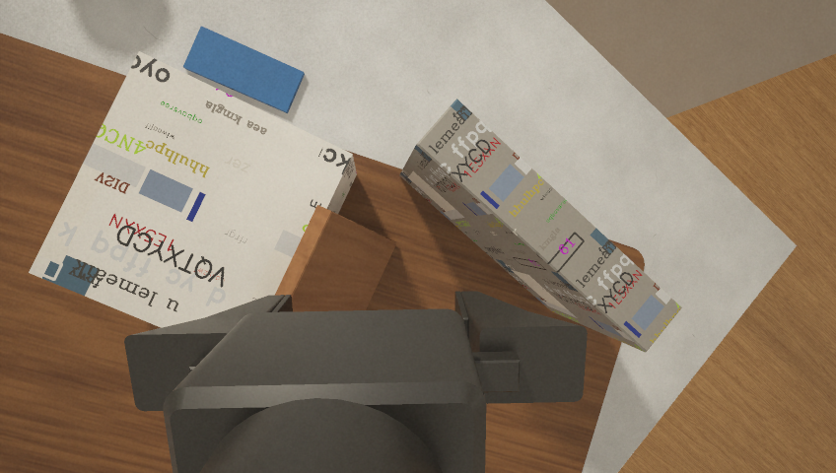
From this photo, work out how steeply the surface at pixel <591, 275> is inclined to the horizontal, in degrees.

0

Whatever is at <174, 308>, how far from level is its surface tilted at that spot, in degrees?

0

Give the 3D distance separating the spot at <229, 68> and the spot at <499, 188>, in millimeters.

190

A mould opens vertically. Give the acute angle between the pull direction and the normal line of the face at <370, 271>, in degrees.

65

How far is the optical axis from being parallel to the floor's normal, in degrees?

6

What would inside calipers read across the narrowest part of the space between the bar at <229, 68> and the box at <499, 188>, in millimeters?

80

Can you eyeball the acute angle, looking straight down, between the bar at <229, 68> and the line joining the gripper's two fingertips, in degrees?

24

